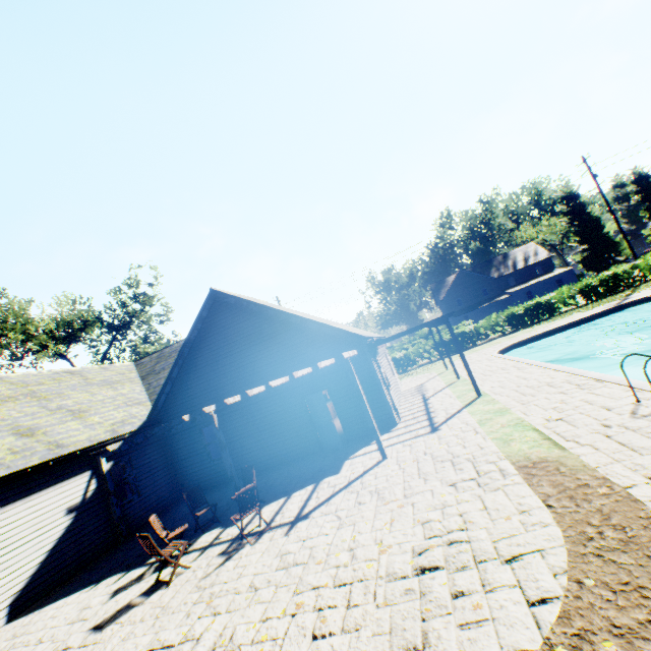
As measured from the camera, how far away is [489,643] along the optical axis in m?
3.08

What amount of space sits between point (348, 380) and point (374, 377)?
104 centimetres

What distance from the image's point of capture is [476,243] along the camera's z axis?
225 ft

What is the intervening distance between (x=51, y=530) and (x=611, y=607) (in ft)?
42.7

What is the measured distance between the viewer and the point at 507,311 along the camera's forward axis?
2825 cm

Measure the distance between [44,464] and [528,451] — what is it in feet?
43.2

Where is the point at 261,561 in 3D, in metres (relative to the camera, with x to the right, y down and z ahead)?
(-1.21, 4.51, 6.21)

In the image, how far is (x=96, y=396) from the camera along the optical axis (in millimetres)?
15008

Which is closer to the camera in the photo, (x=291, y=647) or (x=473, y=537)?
(x=291, y=647)

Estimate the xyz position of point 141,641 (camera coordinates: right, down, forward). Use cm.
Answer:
(-294, 506, 522)

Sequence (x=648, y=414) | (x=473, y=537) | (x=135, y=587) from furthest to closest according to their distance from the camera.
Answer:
(x=135, y=587) → (x=648, y=414) → (x=473, y=537)

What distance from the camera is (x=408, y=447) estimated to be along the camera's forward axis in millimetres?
9383

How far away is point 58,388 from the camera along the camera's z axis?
48.2 feet

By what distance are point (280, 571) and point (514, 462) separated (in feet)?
15.5

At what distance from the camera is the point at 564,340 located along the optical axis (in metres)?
20.6

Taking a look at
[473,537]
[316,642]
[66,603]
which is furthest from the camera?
[66,603]

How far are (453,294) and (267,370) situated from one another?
5776cm

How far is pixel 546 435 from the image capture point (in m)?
6.99

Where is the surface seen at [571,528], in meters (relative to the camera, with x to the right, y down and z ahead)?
(3.09, 2.55, 4.09)

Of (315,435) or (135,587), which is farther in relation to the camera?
(315,435)

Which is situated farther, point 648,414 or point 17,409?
point 17,409

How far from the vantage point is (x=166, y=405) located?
1466cm

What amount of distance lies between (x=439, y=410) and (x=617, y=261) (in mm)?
54896
